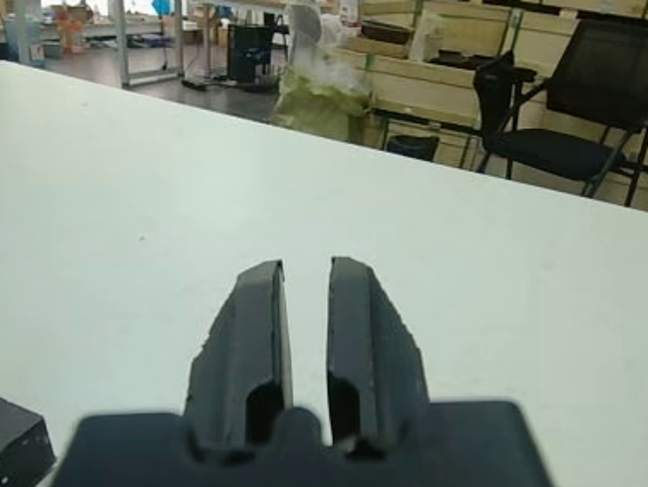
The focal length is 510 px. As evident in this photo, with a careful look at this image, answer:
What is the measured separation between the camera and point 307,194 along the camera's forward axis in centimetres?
51.0

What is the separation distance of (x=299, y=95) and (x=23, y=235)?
2349 mm

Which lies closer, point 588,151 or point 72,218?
point 72,218

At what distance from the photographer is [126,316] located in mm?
293

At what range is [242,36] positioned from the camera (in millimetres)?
4611

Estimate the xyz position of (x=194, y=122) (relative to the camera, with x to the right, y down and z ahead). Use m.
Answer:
(-0.177, -0.164, 0.709)

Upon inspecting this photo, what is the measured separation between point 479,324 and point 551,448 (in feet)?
0.338

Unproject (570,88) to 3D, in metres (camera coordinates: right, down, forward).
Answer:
(1.087, -0.681, 2.358)

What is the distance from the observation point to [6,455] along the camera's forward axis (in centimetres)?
17.5

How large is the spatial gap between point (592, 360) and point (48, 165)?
49.7 centimetres

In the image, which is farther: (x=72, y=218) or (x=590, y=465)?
(x=72, y=218)

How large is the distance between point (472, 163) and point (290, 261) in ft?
8.302

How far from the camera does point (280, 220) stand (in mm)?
446

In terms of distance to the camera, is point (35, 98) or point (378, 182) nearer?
point (378, 182)

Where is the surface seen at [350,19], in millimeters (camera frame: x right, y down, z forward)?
(155, -1320, 3173)

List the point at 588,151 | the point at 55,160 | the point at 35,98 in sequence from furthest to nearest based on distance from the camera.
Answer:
the point at 588,151
the point at 35,98
the point at 55,160

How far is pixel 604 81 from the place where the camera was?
89.07 inches

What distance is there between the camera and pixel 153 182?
0.493m

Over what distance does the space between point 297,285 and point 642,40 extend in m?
2.405

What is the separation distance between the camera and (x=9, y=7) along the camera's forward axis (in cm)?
357.9

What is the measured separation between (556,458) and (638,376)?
0.104 m

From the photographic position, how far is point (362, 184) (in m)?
0.557

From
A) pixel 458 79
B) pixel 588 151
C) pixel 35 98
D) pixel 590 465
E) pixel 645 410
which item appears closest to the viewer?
pixel 590 465
